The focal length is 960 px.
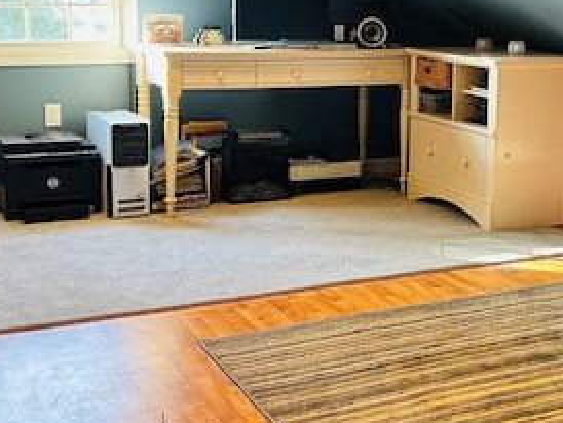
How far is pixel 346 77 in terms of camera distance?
197 inches

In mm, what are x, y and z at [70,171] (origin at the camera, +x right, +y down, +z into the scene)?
(-1014, -204, 4825)

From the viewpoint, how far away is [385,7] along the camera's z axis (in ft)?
17.3

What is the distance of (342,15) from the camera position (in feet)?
18.9

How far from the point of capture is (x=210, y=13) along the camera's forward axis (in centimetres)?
542

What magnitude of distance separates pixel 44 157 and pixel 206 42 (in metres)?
1.03

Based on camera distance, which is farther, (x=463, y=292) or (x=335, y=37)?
(x=335, y=37)

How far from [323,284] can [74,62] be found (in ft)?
7.17

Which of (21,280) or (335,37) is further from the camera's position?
(335,37)

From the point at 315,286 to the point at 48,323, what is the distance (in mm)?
975

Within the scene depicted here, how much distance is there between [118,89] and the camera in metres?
5.31

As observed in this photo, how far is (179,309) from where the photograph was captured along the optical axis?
11.6 ft

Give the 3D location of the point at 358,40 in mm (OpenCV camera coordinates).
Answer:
(421, -944, 5206)

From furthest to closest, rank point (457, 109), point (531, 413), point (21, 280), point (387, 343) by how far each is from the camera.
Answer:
point (457, 109) > point (21, 280) > point (387, 343) > point (531, 413)

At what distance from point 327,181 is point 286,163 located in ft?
1.40

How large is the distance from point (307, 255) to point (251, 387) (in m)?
1.33

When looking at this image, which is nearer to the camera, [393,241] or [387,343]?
[387,343]

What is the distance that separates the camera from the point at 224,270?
3.97m

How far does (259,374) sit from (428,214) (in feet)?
6.94

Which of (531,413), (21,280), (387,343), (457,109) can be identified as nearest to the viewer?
(531,413)

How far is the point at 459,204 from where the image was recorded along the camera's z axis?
4767 millimetres

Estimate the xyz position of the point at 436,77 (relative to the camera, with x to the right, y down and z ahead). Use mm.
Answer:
(808, -701, 4914)

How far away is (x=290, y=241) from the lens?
4.39 metres
